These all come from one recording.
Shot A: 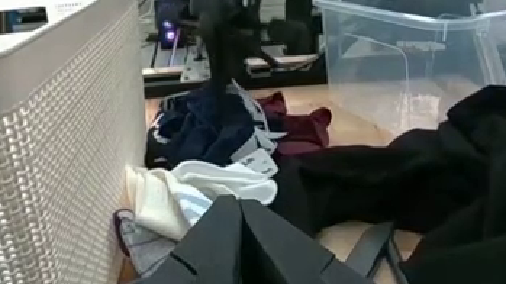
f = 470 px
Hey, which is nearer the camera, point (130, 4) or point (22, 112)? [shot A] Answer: Point (22, 112)
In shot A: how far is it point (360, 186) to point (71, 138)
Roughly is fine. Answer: Roughly 26 centimetres
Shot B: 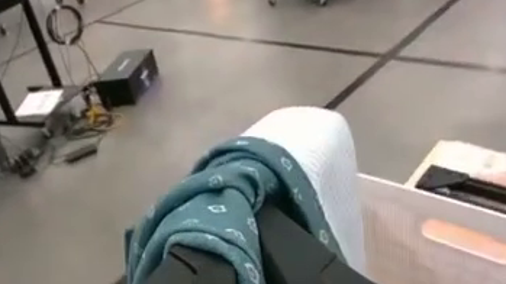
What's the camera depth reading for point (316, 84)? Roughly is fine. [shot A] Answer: Roughly 76 centimetres
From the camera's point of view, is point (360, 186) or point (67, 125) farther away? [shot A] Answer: Point (360, 186)
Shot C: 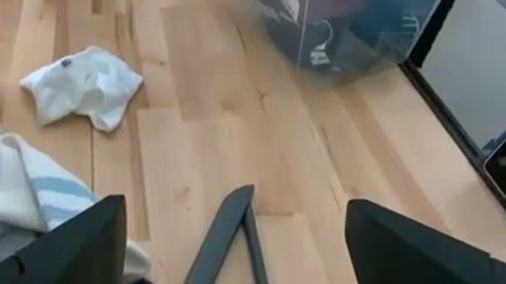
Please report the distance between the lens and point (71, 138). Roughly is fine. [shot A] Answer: Roughly 25 centimetres
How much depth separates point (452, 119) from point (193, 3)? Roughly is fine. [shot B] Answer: Roughly 255 centimetres
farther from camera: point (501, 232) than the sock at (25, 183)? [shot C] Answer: Yep
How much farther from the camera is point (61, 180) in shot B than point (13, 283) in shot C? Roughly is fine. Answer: 248 centimetres
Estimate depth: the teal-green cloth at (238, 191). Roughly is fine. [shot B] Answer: Roughly 10 centimetres
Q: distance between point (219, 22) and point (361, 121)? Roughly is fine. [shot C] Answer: Roughly 24 centimetres
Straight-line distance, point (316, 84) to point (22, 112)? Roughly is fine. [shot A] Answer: Roughly 61 centimetres
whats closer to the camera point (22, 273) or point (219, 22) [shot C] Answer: Point (22, 273)
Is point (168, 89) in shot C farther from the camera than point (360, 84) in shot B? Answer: Nope
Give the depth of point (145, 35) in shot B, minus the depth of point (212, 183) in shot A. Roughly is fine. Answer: 413 centimetres
